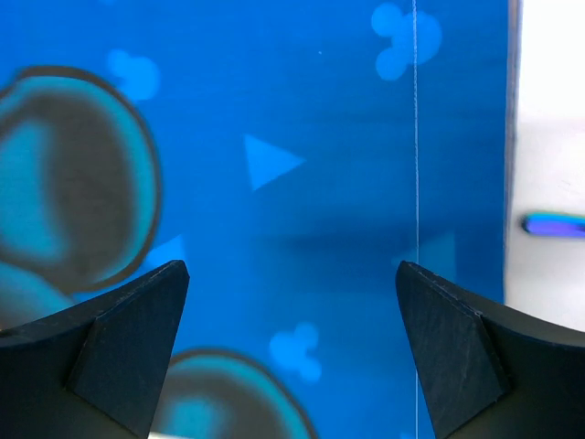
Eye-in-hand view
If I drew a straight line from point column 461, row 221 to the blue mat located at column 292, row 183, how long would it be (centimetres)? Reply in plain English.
The actual distance between point column 461, row 221 and the blue mat located at column 292, row 183 is close to 8.8 centimetres.
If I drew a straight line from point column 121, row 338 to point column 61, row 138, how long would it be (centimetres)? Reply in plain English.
The actual distance between point column 121, row 338 and point column 61, row 138 is close to 19.0 centimetres.
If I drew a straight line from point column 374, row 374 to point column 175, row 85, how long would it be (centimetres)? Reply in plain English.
The actual distance between point column 374, row 374 and point column 175, row 85 is close to 20.0 centimetres.
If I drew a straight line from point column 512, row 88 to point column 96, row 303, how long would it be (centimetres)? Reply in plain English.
The actual distance between point column 512, row 88 and point column 96, row 303 is close to 18.7 centimetres.
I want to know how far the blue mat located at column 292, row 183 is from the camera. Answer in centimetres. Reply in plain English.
The camera is separated from the blue mat located at column 292, row 183 by 19.7 centimetres.
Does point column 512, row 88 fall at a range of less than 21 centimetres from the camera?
Yes.
